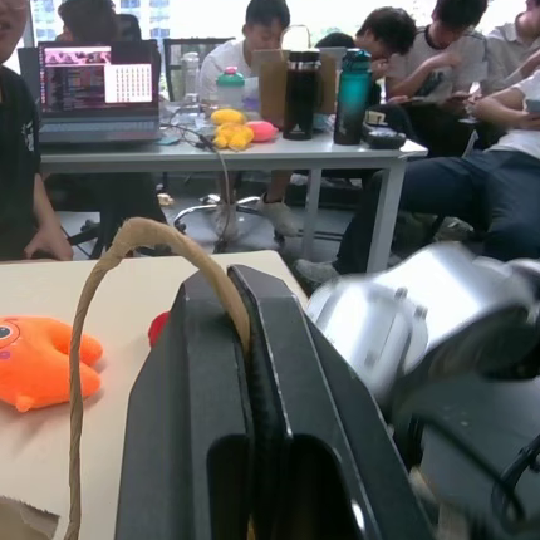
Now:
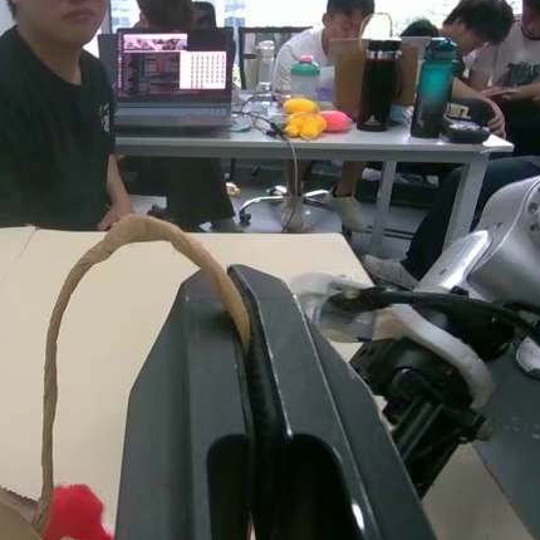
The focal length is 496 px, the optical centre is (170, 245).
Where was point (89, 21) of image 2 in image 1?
[7, 35]
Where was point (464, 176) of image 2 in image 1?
[385, 180]
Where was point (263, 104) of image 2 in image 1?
[190, 116]
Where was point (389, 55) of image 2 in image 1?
[310, 66]
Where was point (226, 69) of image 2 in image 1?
[152, 82]
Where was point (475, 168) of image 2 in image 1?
[395, 172]
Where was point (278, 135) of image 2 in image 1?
[207, 147]
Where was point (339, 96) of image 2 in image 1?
[264, 106]
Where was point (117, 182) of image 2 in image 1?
[44, 202]
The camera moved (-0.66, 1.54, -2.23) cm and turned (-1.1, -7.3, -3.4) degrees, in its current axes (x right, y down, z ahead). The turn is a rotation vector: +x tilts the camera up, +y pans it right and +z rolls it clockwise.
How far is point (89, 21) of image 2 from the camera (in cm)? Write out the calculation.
Match in image 1: (7, 35)
Lens distortion: small
With the camera's turn undone = (7, 35) rotated by (1.1, 7.3, 3.4) degrees = (86, 23)
Shift in x = 86 − 89 = -3 px, too small to triangulate
Depth ≈ 86.5 cm
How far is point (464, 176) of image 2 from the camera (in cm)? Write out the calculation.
Match in image 1: (385, 180)
Lens distortion: small
With the camera's turn undone = (385, 180) rotated by (1.1, 7.3, 3.4) degrees = (470, 181)
Shift in x = 470 − 464 = 6 px, too small to triangulate
Depth ≈ 106.5 cm
